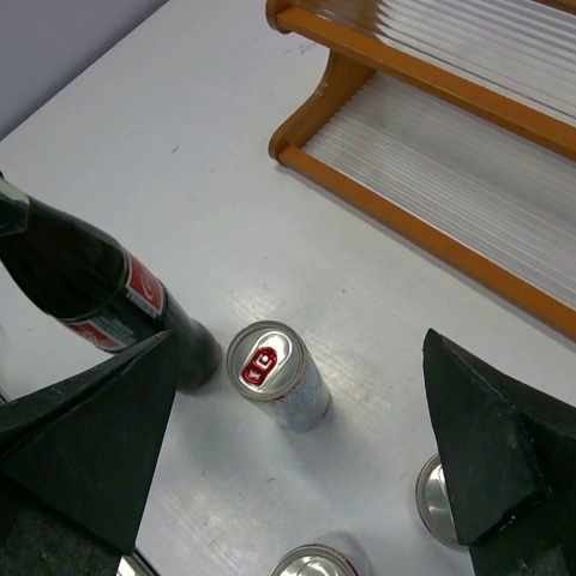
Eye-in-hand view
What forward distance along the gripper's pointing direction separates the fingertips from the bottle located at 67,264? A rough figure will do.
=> Something like 4 in.
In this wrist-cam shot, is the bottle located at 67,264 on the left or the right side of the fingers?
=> The answer is left.
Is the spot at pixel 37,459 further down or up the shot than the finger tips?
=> In the shot, the spot at pixel 37,459 appears further down.
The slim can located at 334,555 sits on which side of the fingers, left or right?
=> The answer is right.
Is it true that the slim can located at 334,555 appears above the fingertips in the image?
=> No.
